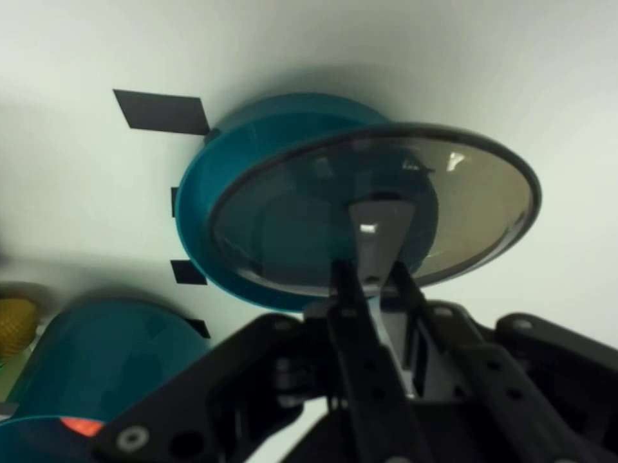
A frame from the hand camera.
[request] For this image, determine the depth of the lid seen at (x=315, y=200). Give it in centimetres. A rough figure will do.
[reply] 16
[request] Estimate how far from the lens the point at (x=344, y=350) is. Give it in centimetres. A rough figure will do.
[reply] 10
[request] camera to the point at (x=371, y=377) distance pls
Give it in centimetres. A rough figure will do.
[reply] 9
